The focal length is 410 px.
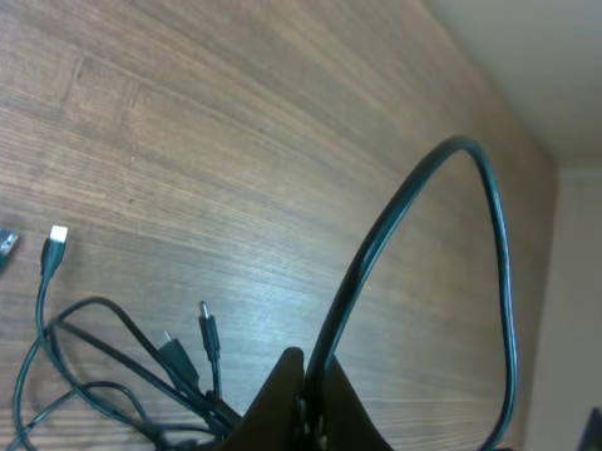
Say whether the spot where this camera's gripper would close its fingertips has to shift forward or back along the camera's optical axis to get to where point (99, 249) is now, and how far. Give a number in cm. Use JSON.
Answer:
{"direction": "forward", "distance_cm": 18.1}

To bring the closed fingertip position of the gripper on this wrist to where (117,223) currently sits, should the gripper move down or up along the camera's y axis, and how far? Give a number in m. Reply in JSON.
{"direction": "up", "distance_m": 0.035}

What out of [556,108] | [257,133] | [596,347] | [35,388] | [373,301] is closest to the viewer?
[35,388]

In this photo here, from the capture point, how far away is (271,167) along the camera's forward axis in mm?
369

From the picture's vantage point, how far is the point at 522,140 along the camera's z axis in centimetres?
76.3

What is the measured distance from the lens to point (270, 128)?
0.37 meters

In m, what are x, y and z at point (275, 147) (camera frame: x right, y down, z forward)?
(-0.023, -0.071, 0.372)

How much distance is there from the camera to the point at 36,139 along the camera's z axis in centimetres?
25.0

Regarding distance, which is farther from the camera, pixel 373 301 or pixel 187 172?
pixel 373 301

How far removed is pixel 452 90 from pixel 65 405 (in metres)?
0.58

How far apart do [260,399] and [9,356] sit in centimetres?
24.7

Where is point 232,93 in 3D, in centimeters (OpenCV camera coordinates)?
(-5.7, -11.0, 34.0)

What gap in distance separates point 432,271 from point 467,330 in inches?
5.92

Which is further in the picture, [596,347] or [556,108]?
[596,347]

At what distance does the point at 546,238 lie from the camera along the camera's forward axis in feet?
2.82

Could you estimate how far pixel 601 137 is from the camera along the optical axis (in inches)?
29.55

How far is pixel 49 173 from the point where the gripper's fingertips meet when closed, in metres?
0.23

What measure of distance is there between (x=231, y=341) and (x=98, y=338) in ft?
0.35

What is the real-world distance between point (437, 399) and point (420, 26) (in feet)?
1.68

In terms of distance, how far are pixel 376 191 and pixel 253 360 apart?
232 mm

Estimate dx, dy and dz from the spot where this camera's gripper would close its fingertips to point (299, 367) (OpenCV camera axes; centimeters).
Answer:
(-0.2, -0.5, -1.4)

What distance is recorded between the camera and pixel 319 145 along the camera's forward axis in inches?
16.07

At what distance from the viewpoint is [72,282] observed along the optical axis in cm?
26.5

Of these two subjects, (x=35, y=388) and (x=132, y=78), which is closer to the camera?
(x=35, y=388)

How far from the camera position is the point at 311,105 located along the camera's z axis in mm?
400

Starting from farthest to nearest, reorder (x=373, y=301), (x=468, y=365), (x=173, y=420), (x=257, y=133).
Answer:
(x=468, y=365)
(x=373, y=301)
(x=257, y=133)
(x=173, y=420)

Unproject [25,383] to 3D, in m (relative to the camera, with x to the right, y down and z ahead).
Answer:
(-0.167, 0.096, 0.250)
